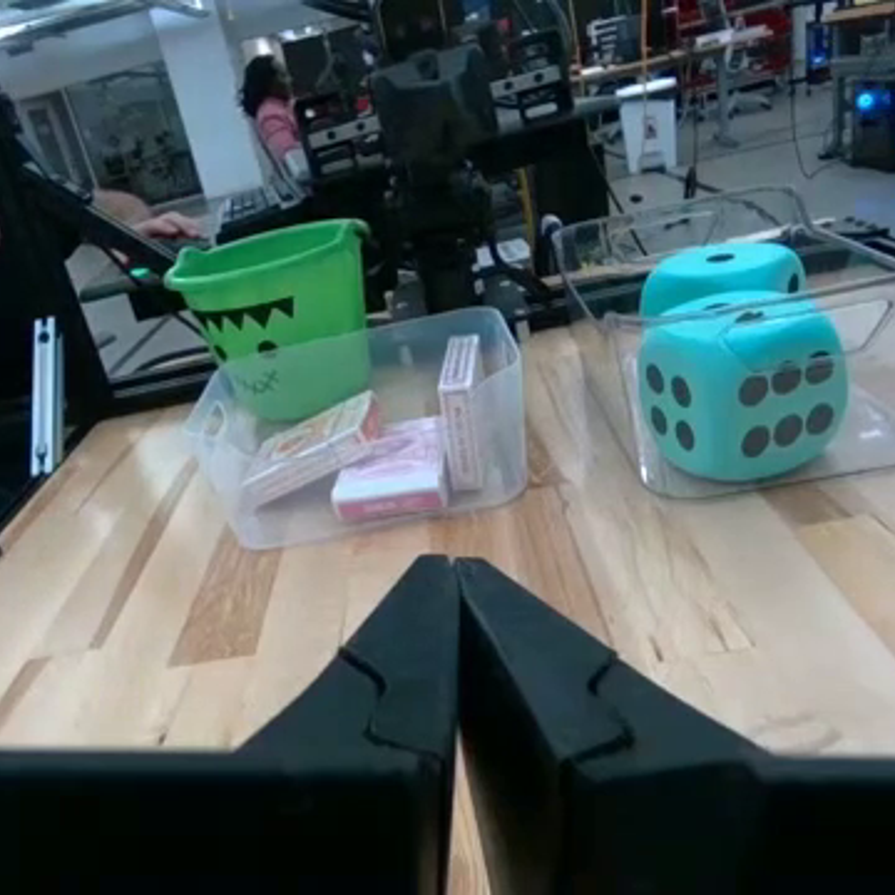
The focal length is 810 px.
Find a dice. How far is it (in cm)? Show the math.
Position in the image: (739, 364)
Edges: (732, 295), (754, 477)
Apparent size = √((754 − 732)² + (477 − 295)²) = 183 px
Actual size ≈ 9.6 cm
Distance from the camera = focal length × actual size / apparent size = 810 × 9.6 / 183 = 42.5 cm
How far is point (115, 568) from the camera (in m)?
0.511
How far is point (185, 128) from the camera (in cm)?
431.9
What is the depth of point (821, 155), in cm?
447.5
